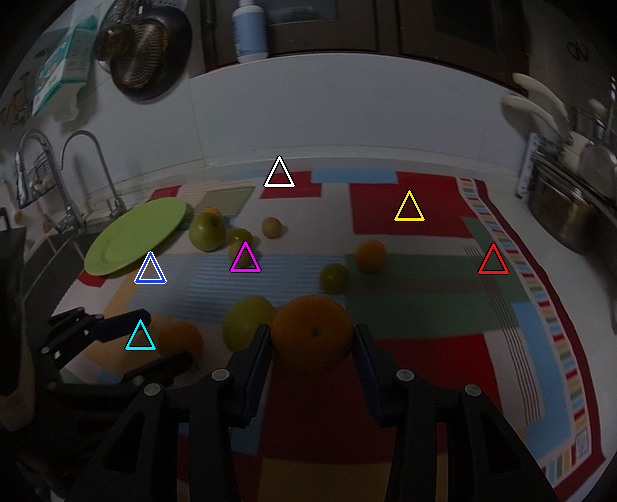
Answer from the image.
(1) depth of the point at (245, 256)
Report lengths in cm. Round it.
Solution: 25 cm.
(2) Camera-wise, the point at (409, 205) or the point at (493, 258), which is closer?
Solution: The point at (493, 258).
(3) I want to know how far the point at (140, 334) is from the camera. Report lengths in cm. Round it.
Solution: 19 cm.
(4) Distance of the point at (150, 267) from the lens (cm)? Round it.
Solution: 27 cm.
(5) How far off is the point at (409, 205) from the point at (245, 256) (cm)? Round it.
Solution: 26 cm.
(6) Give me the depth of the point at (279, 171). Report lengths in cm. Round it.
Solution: 44 cm.
